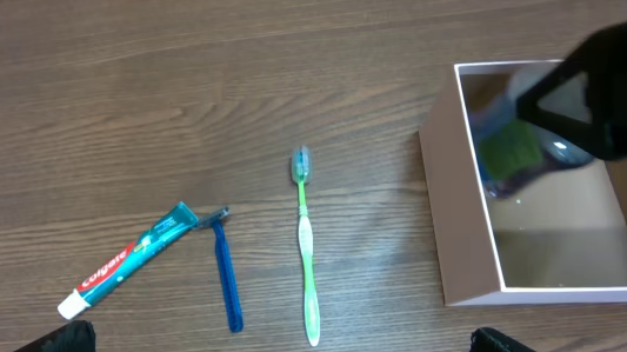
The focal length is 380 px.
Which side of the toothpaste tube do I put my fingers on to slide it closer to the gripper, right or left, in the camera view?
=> Left
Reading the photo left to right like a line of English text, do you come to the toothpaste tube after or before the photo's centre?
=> Before
